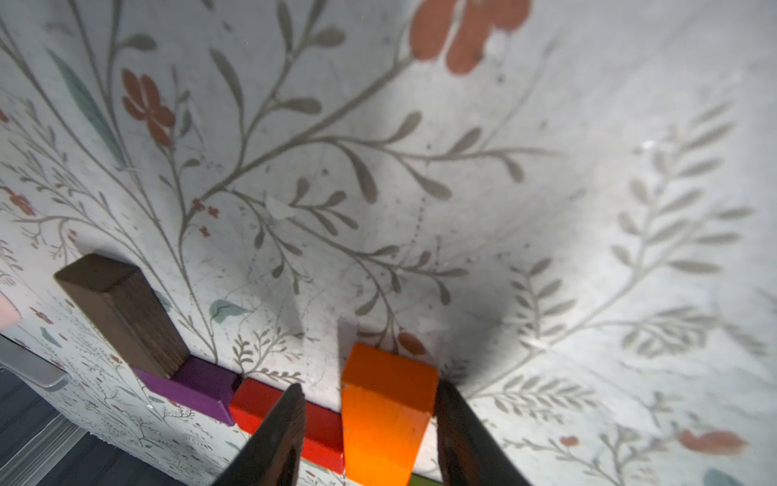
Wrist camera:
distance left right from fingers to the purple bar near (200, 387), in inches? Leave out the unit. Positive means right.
-3.6

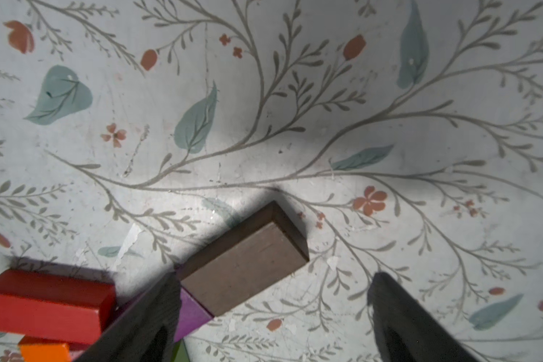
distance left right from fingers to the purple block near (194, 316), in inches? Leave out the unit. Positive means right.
-1.8

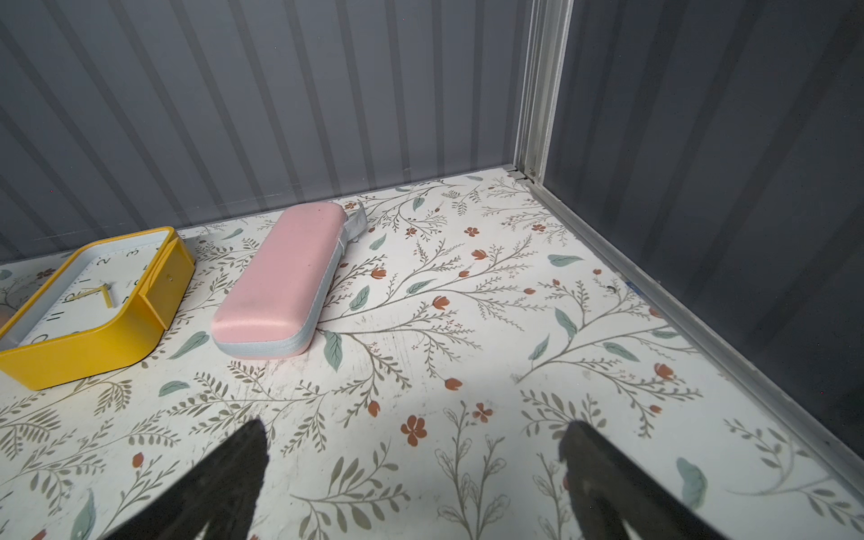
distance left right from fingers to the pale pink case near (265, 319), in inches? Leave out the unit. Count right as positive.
-4.5

